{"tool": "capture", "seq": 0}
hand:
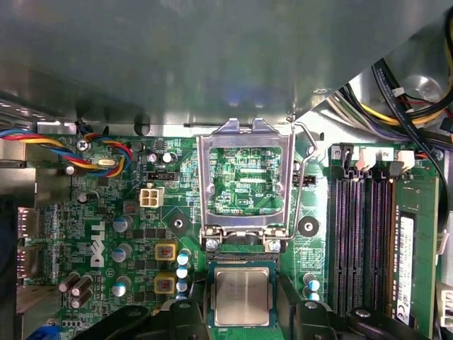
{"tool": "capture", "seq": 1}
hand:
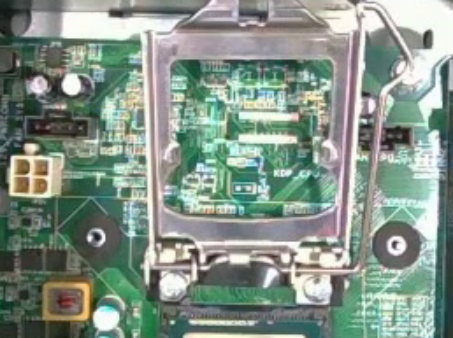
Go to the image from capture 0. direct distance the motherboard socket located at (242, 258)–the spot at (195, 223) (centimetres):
3.3
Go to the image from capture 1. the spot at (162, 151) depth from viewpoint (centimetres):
16.3
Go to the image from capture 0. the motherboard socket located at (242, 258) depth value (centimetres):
15.3
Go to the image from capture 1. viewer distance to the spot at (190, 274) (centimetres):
17.3
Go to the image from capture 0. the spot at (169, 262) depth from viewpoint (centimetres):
16.0
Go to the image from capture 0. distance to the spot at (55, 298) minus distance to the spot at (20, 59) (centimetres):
8.1
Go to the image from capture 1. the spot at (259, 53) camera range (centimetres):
15.4
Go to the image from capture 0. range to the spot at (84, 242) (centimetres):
16.0
